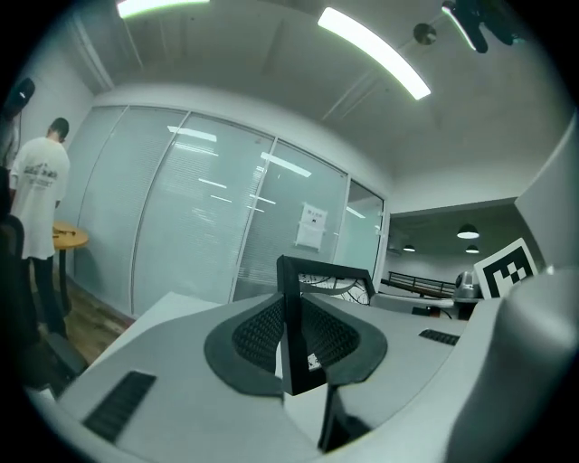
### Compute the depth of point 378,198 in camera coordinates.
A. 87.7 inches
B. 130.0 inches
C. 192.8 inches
A. 87.7 inches

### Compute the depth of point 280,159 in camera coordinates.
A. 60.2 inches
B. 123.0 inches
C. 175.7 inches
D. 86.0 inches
A. 60.2 inches

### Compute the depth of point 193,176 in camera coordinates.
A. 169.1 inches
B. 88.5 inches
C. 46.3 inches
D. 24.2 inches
C. 46.3 inches

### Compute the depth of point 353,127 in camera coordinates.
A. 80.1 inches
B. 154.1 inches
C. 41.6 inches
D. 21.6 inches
A. 80.1 inches

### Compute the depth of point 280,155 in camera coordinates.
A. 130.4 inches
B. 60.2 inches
B. 60.2 inches

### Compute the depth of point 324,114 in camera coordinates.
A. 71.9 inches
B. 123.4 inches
A. 71.9 inches

